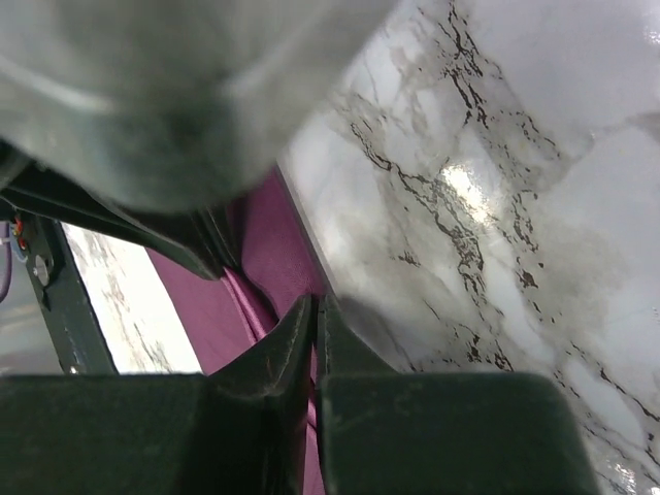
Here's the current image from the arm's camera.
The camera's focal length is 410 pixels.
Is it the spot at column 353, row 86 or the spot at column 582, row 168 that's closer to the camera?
The spot at column 582, row 168
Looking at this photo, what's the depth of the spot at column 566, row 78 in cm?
9.4 cm
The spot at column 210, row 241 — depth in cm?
14.7 cm
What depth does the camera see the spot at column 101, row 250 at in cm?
29.5 cm
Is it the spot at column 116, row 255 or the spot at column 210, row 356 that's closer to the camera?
The spot at column 210, row 356
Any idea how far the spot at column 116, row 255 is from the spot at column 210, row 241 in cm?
17.0 cm
